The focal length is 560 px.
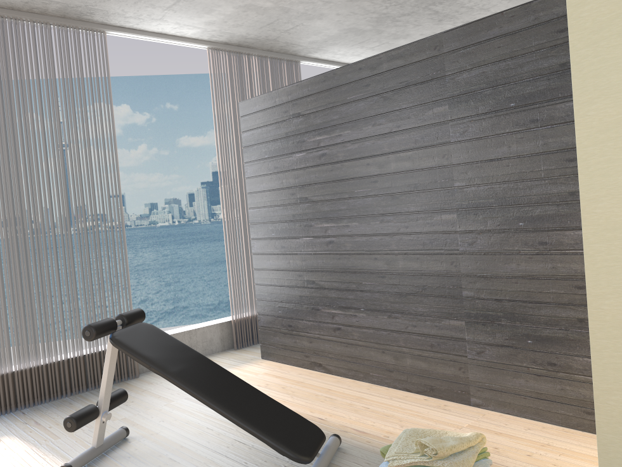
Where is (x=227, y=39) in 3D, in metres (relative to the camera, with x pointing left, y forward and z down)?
(0.73, 4.94, -1.71)

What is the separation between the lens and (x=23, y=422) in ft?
11.9

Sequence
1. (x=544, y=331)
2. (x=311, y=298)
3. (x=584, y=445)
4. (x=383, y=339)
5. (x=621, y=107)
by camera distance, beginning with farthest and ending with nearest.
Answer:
(x=311, y=298), (x=383, y=339), (x=544, y=331), (x=584, y=445), (x=621, y=107)

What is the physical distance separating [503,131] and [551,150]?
0.28 m

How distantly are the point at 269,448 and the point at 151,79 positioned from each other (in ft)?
107

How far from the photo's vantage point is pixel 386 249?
3614mm

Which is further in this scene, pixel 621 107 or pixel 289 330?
pixel 289 330

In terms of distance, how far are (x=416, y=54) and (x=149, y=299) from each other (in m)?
31.4

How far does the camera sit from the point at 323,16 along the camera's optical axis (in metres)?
4.57

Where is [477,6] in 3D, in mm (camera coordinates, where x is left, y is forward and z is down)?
(-1376, 4640, -1876)

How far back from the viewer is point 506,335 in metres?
3.05

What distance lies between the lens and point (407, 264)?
138 inches

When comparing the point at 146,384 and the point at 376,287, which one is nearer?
the point at 376,287

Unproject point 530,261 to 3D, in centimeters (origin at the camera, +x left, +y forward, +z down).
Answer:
(-113, 292, 15)

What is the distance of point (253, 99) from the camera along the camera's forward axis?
14.7ft

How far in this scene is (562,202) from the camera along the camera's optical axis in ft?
9.10

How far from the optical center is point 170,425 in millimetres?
3353

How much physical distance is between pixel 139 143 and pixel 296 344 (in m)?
30.3

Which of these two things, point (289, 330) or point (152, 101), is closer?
point (289, 330)

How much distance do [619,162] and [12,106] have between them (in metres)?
3.77

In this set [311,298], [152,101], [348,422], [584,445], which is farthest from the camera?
[152,101]

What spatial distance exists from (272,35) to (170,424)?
3.32 metres

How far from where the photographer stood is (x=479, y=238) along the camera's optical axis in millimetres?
3120
